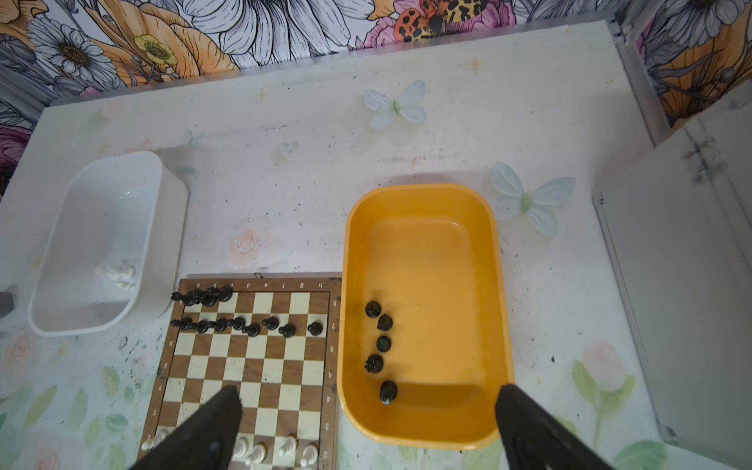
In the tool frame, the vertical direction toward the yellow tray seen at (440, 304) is down.
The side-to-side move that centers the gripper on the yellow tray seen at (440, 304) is 9.0 cm to the right.
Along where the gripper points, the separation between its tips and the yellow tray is 19.6 cm.
